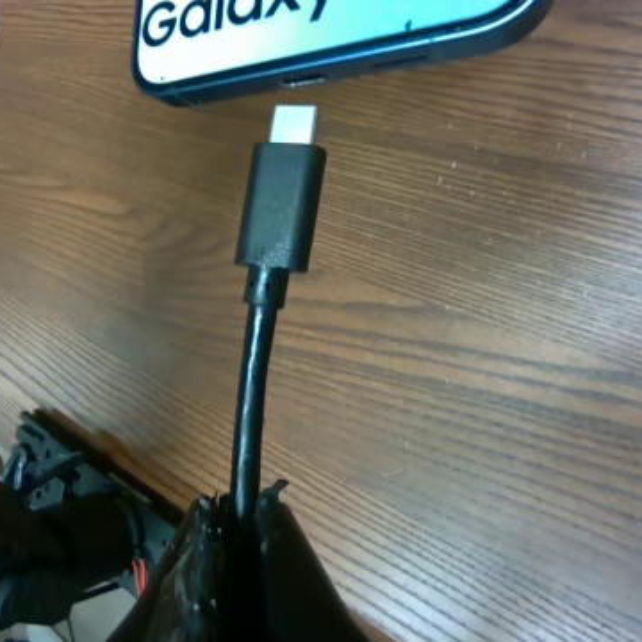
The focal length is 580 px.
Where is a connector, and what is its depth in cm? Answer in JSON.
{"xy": [284, 179], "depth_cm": 9.5}
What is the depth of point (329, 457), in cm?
36.8
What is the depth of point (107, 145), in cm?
49.0
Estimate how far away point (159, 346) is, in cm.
45.3
